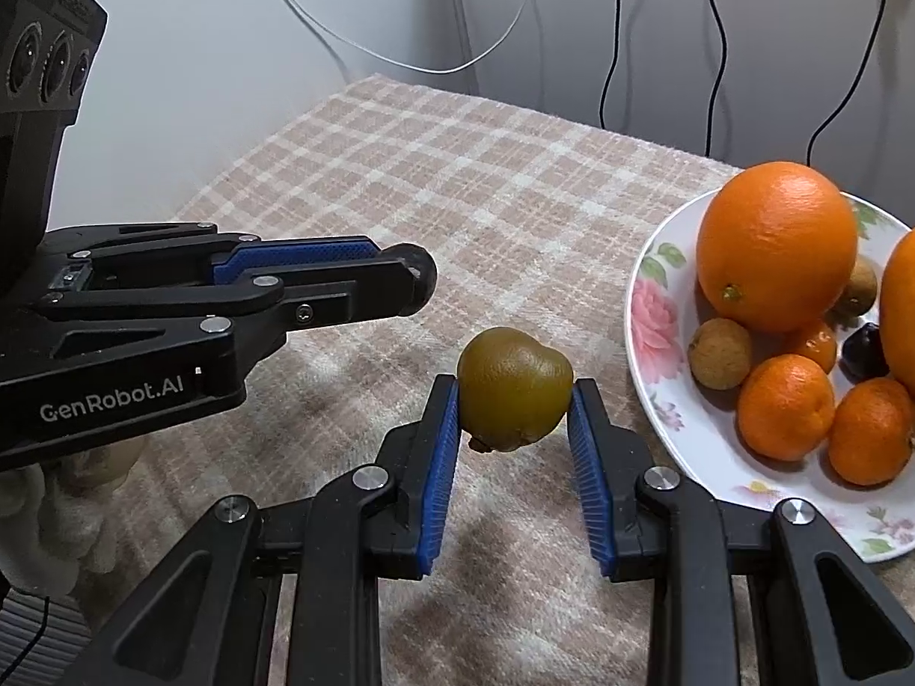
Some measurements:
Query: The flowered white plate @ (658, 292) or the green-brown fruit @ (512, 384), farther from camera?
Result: The flowered white plate.
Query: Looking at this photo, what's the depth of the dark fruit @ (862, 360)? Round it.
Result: Approx. 15 cm.
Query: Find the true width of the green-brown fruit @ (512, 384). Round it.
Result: Approx. 3 cm.
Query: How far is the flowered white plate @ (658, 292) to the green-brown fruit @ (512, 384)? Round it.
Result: Approx. 9 cm.
